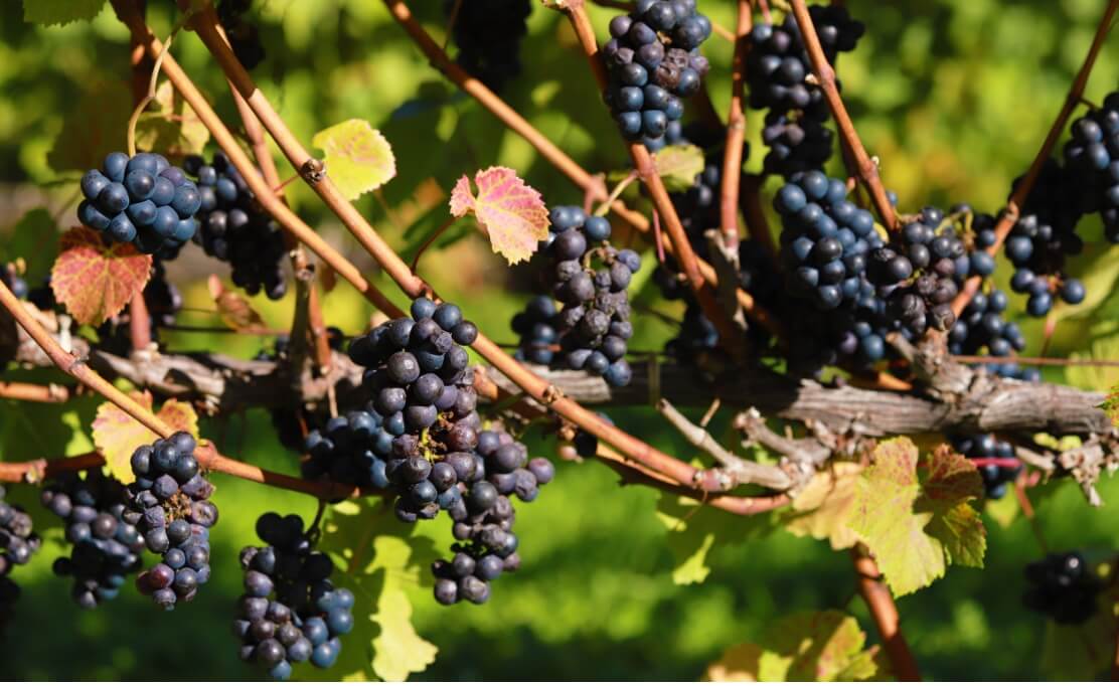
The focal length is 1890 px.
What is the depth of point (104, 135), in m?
1.007
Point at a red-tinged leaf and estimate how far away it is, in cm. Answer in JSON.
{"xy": [133, 433], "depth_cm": 86.4}
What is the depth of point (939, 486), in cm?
91.6
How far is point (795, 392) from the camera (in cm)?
96.8
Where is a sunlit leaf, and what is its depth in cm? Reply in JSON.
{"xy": [802, 653], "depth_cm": 106.1}
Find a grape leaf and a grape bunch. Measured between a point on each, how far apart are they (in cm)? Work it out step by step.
Grape leaf: pixel (380, 590), depth ≈ 98.1 cm
Grape bunch: pixel (411, 407), depth ≈ 78.3 cm
Offset across the image ≈ 10.7 cm
Depth offset = 98.1 − 78.3 = 19.8 cm
Straight-line distance = √(offset across the image² + depth offset²) = √(10.7² + 19.8²) = 22.5 cm
